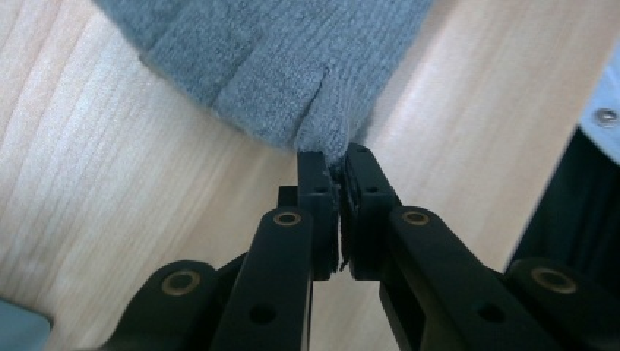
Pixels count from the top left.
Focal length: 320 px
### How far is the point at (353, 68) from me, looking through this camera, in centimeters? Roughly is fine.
The depth is 12 cm.

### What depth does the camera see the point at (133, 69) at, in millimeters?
123 mm, roughly.

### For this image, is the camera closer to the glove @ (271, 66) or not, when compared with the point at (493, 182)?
yes

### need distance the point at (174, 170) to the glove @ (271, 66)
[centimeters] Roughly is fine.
Around 6 cm, point to point.

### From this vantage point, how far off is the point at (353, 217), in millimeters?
86 mm or so.

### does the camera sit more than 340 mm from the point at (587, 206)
no

